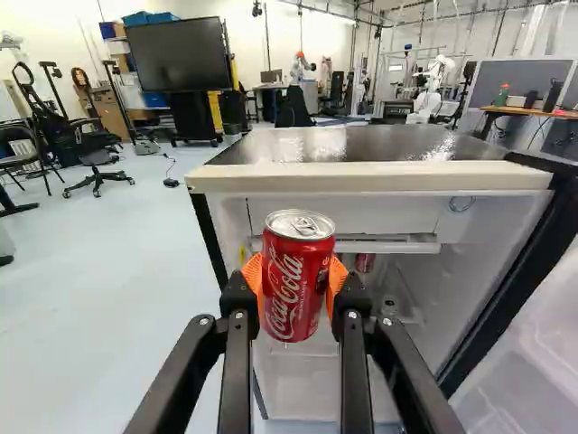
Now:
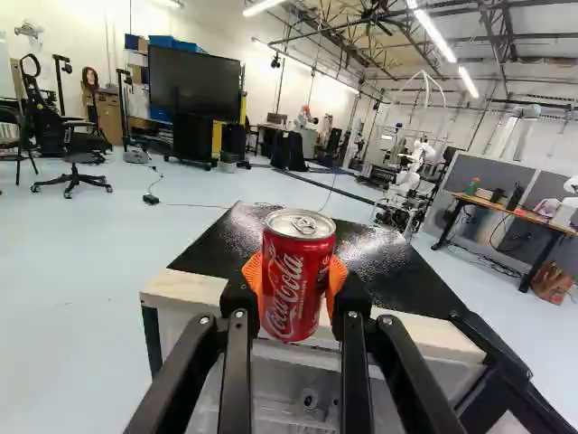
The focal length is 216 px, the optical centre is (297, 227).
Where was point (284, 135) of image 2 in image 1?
[283, 93]
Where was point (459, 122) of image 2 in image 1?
[476, 31]
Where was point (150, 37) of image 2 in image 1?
[123, 19]
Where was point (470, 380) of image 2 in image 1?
[537, 211]
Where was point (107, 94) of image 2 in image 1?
[101, 92]
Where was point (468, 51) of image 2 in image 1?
out of view
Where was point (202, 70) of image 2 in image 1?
[183, 37]
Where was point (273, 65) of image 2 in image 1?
[254, 13]
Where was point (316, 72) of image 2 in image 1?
[303, 9]
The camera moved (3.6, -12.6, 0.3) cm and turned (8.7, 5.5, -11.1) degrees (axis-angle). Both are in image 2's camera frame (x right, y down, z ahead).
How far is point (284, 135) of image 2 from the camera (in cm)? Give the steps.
In image 1: (283, 93)
Lens distortion: small
With the camera's turn undone = (283, 93) rotated by (-8.7, -5.5, 11.1) degrees = (285, 132)
Shift in y = 132 - 135 = -3 px, too small to triangulate
Estimated depth ≈ 632.0 cm
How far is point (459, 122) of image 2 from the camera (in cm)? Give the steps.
In image 1: (476, 31)
Lens distortion: too large to triangulate
Estimated depth ≈ 653.5 cm
